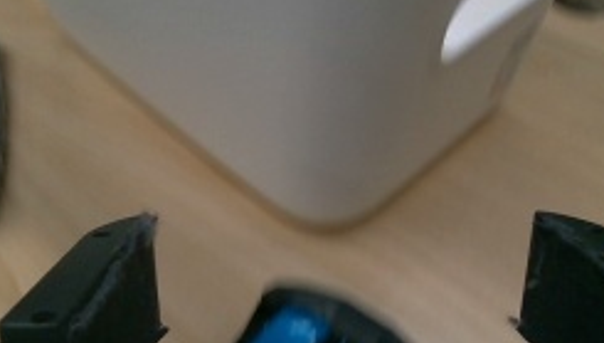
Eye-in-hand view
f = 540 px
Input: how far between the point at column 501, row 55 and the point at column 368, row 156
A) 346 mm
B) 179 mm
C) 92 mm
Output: C
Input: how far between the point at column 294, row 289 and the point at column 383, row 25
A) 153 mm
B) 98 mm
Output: B
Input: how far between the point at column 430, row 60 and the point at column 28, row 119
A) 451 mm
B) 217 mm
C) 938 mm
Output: B
